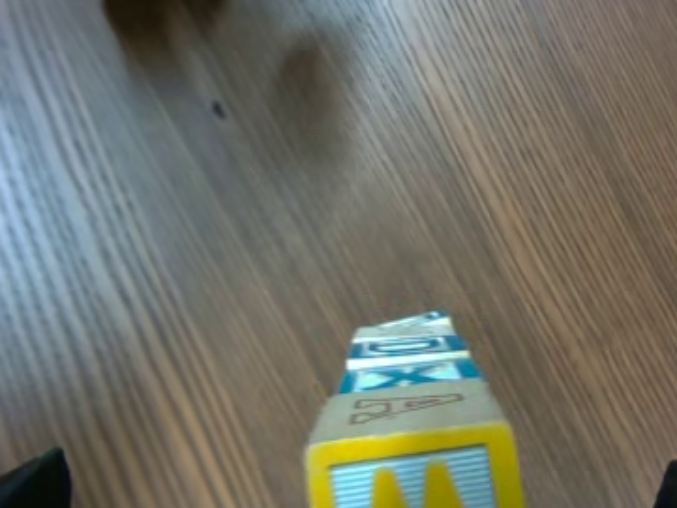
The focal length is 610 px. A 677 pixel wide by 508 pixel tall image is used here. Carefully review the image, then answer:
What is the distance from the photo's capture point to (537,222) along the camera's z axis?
0.751 feet

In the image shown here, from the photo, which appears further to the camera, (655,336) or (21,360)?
(21,360)

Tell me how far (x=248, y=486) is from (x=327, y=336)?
2.64 inches

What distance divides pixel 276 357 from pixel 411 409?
0.475 feet

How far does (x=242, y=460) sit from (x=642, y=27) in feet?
0.743

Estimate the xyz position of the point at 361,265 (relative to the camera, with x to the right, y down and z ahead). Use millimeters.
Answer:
(9, 4, 235)

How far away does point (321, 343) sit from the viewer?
236mm

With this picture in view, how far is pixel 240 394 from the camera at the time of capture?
9.42 inches

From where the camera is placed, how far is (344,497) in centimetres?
8.5

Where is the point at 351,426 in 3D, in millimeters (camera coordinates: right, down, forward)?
(2, 27, 93)

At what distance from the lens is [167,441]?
242 millimetres

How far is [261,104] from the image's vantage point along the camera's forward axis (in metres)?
0.240

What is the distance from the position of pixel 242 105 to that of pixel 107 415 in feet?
0.439

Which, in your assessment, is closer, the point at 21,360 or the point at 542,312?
the point at 542,312

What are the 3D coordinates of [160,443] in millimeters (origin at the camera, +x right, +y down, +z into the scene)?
(-70, 75, 242)

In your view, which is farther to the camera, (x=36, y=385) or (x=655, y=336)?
(x=36, y=385)

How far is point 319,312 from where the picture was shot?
0.776 feet

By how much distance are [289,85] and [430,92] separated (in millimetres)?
55

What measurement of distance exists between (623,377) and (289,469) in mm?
133

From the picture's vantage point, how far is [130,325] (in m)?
0.244

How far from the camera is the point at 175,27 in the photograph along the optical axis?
0.800ft
